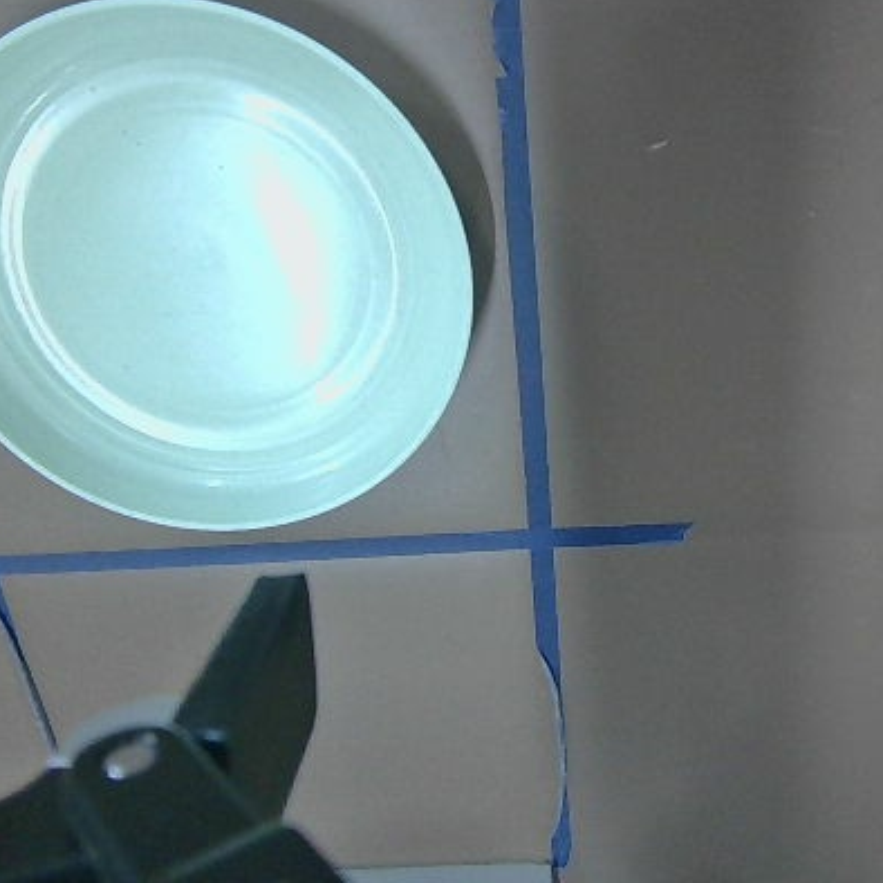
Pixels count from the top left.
**Question:** What left/right and up/down correction puts the plate seen at (184, 254) dead ahead of the jaws?
**Answer:** 14.9 centimetres left, 2.4 centimetres up

**Question:** How far forward, along the gripper's axis, is the plate seen at (184, 254) from the tips of the jaws?
**Answer:** about 22.8 centimetres

